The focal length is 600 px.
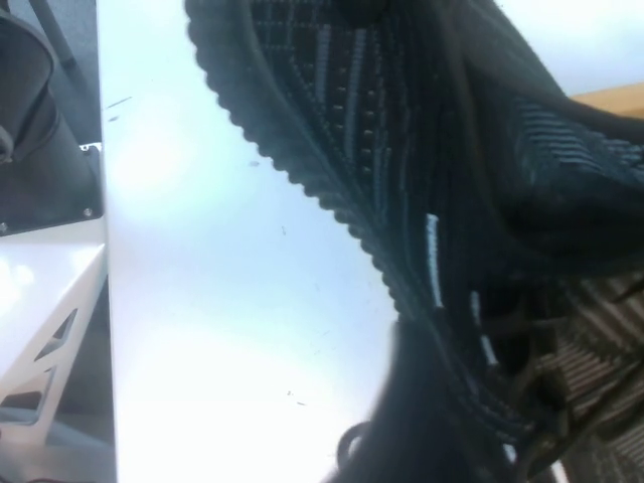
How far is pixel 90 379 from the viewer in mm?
588

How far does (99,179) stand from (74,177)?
0.181 ft

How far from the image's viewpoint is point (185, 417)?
0.440 metres

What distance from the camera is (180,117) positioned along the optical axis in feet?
1.919

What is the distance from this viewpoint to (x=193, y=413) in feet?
1.445

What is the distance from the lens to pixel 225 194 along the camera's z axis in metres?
0.536

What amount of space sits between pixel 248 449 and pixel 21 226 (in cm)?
27.2

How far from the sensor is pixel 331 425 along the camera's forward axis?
16.87 inches

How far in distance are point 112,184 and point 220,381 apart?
0.710ft

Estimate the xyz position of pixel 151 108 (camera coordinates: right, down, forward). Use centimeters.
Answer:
(-15.8, -13.7, 59.2)

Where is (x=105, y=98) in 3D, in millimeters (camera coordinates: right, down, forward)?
(-205, -148, 601)

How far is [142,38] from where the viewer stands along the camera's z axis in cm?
64.3

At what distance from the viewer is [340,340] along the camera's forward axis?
459 millimetres

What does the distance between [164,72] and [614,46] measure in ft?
1.463

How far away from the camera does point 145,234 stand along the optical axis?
52.0cm

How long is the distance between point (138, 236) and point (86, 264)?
0.166 ft

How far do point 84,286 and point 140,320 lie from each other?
0.084m

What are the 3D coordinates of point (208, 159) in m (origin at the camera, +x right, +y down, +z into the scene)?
(-0.096, -0.082, 0.557)
